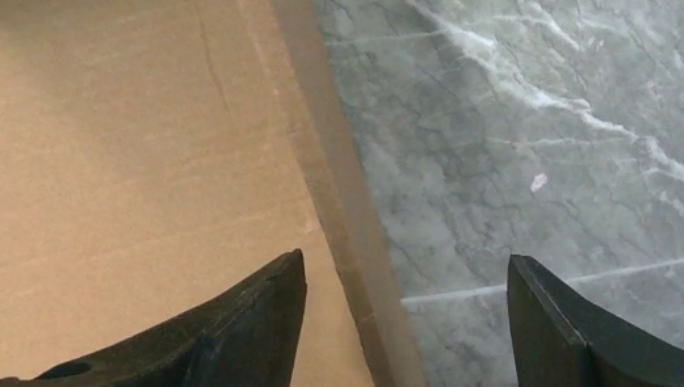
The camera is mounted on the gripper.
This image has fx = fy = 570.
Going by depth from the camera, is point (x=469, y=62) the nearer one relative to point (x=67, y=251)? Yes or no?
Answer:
yes
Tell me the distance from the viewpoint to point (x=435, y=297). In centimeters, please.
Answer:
17.8 centimetres
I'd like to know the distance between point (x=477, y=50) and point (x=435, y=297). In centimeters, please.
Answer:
7.7 centimetres
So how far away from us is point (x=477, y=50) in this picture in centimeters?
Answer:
15.5 centimetres
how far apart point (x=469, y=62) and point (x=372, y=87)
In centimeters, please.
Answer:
2.8 centimetres
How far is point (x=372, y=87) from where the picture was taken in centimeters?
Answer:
16.0 centimetres
